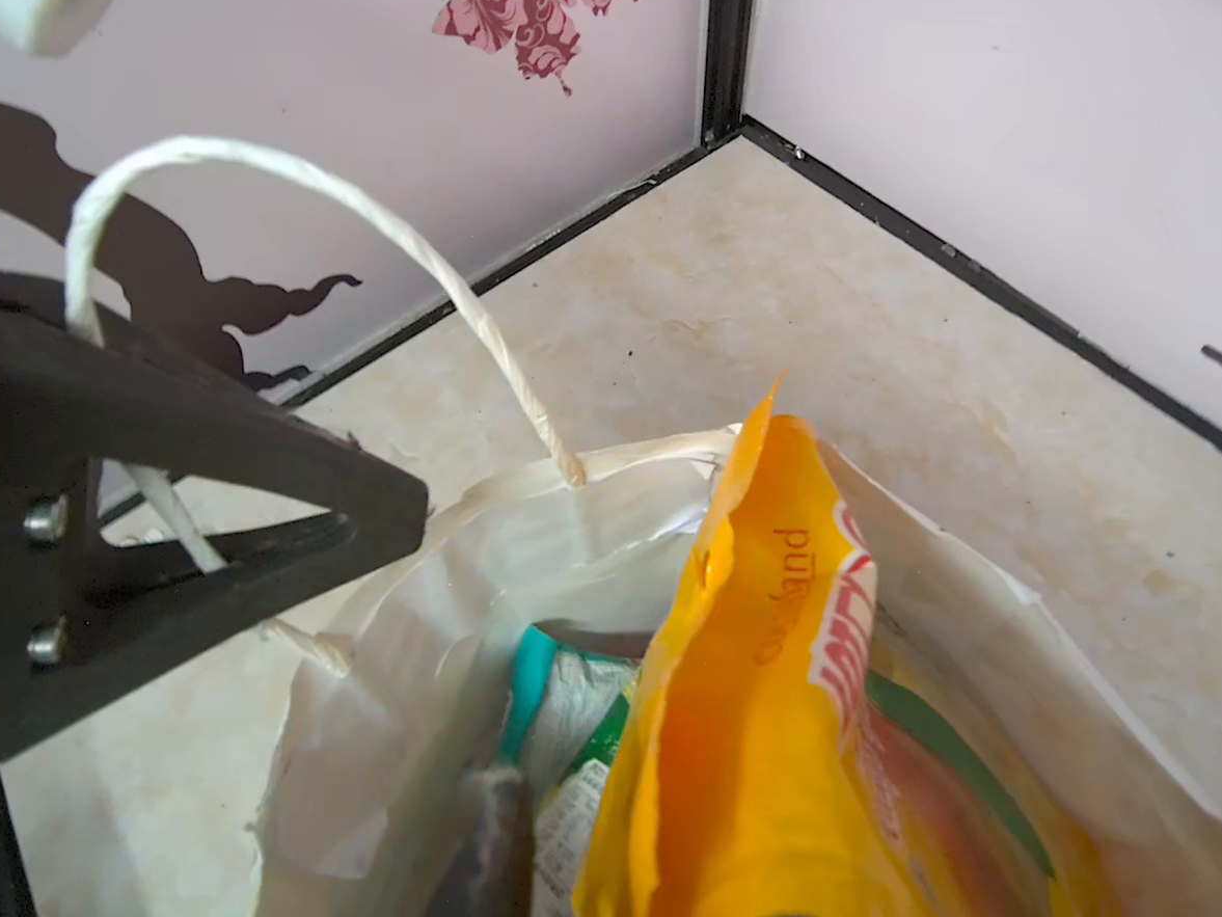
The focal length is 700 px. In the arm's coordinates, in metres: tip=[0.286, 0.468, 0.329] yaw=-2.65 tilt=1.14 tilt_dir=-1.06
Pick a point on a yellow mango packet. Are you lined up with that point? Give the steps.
Yellow mango packet: pixel (853, 861)
Spot straight below the gripper: (619, 810)
Offset right in the picture ≈ 0.023 m
Offset up in the picture ≈ -0.009 m
Picture right, in the arm's axes = (cos(yaw), sin(yaw)) = (cos(-2.65), sin(-2.65)) = (-0.882, -0.472)
Picture up, in the arm's axes = (-sin(yaw), cos(yaw)) = (0.472, -0.882)
Move = offset right × picture right + offset up × picture up = 0.023 × (-0.882, -0.472) + (-0.009) × (0.472, -0.882) = (-0.025, -0.003) m
New position = tip + move = (0.286, 0.468) + (-0.025, -0.003) = (0.261, 0.465) m
Distance to move = √((-0.025)² + (-0.003)²) = 0.025 m
Lined up (within 0.02 m)? 0.025 ≥ 0.02, so no
